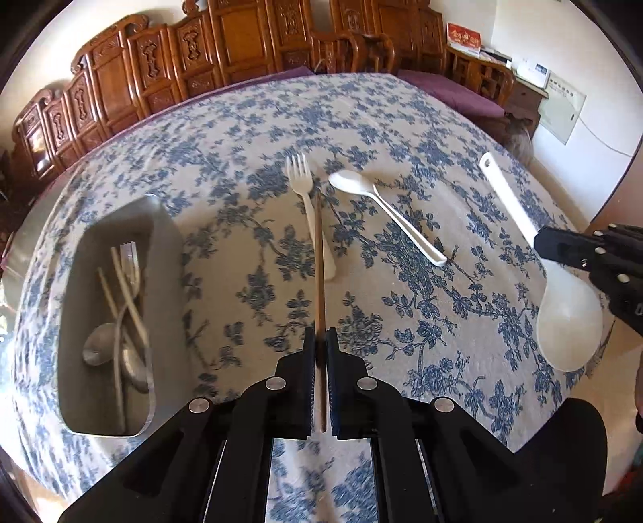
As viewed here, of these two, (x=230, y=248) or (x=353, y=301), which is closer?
(x=353, y=301)

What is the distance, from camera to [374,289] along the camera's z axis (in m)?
0.192

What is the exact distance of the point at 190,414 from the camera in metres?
0.059

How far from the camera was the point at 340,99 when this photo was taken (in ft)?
1.322

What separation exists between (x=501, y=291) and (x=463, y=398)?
107 mm

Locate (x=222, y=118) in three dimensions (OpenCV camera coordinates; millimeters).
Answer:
(-192, -303, 385)

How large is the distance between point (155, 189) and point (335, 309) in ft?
0.991

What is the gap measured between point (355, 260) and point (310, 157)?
0.164 meters

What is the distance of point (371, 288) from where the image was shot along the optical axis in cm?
19.3

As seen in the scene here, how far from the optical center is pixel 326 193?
0.821 ft

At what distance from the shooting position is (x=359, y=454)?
0.426ft

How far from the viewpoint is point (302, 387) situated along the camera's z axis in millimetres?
79

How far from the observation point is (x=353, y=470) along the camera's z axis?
12.4cm

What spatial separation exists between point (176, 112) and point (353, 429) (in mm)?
721

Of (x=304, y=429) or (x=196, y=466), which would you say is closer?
(x=196, y=466)

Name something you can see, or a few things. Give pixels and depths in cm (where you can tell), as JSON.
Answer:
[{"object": "grey utensil box", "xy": [160, 237], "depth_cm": 17.1}, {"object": "white plastic fork", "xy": [307, 200], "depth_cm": 24.1}, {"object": "thin brown chopstick", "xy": [319, 257]}, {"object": "bench", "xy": [450, 92], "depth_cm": 71.6}]

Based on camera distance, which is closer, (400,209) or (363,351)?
(363,351)

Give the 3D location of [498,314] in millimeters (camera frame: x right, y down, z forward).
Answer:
(156, 35, 174)
